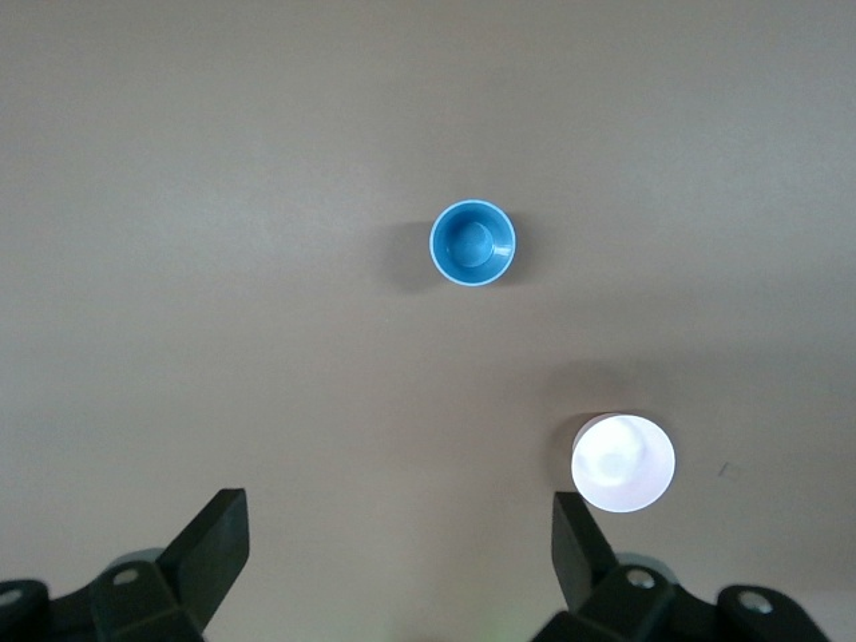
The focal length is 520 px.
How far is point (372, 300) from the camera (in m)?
0.62
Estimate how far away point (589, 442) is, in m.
0.62
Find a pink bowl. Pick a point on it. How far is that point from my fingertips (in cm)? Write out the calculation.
Where the fingertips would meet: at (399, 522), depth ≈ 16.4 cm
Pink bowl: at (622, 462), depth ≈ 62.9 cm
Ahead = object depth - fingertip depth = 62.9 - 16.4 = 46.5 cm
Right of the fingertips ≈ 24.2 cm
Down from the fingertips ≈ 10.3 cm
Straight-line distance = √(ahead² + right² + down²) = √(46.5² + 24.2² + 10.3²) = 53.4 cm
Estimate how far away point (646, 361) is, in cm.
62.1
